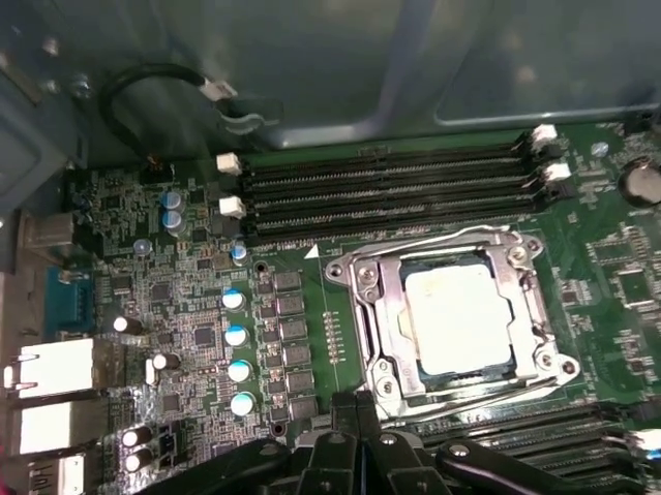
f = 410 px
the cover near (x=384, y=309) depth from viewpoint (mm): 172
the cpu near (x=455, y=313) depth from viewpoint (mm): 172
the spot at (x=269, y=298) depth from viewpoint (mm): 175
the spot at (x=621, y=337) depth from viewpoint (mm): 183
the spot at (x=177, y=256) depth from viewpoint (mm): 178
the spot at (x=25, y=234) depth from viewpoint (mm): 148
